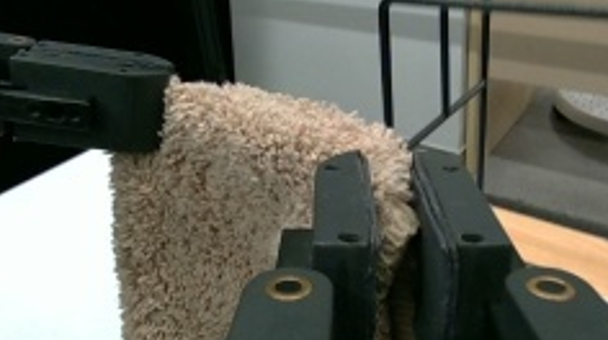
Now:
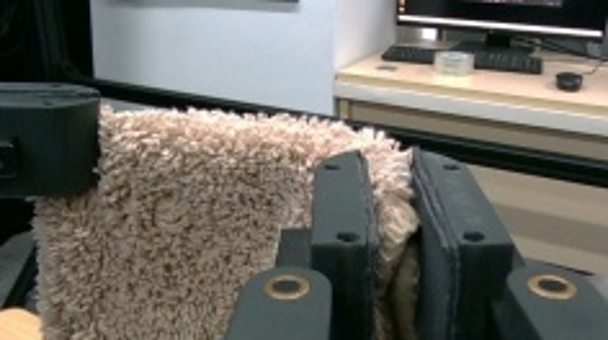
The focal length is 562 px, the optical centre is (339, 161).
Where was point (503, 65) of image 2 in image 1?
out of view
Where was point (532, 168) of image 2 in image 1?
out of view
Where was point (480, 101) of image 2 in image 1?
out of view
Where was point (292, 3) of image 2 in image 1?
out of view
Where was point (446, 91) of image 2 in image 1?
out of view
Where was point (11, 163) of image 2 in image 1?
moved
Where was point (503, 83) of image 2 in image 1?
out of view
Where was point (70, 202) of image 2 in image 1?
moved
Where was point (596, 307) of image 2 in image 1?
on the gripper
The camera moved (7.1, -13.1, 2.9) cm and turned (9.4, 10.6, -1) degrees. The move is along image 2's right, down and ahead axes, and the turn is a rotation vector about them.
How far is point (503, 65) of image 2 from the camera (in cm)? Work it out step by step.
Same point in image 1: out of view, so can't triangulate
Depth by eye ≈ 150.7 cm
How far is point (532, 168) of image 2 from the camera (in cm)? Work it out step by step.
Same point in image 1: out of view, so can't triangulate
Depth by eye ≈ 98.1 cm
